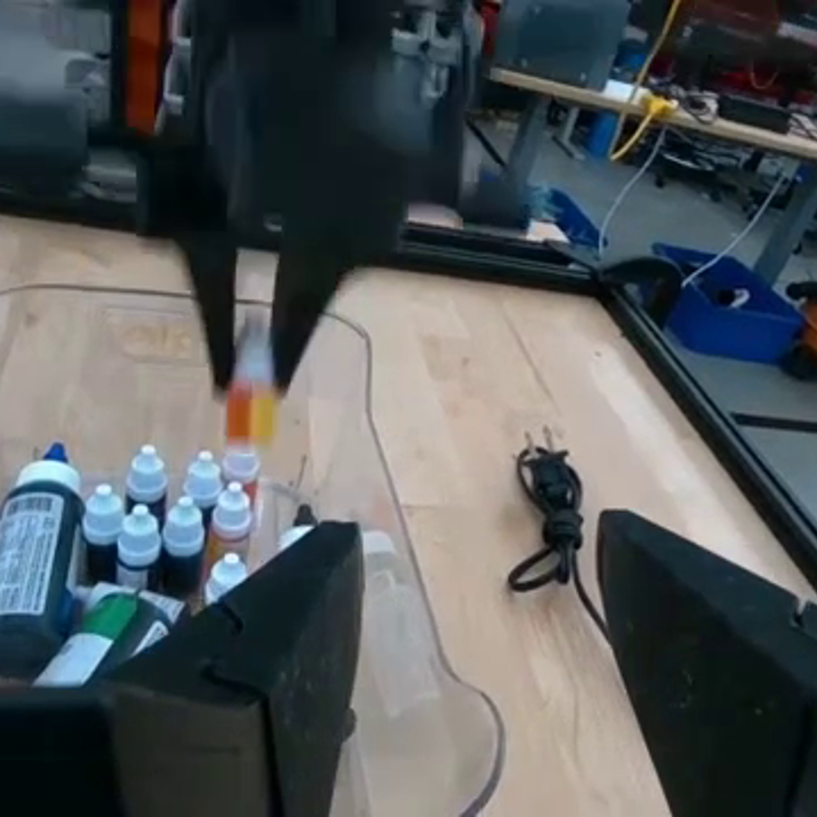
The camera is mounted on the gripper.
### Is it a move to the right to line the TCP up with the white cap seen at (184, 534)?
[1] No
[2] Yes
[1] No

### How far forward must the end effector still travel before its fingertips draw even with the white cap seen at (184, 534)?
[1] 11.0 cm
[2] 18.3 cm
[2] 18.3 cm

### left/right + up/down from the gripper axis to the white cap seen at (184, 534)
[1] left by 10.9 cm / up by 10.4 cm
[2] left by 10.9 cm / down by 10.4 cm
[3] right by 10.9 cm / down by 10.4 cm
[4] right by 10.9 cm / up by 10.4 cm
[2] left by 10.9 cm / down by 10.4 cm

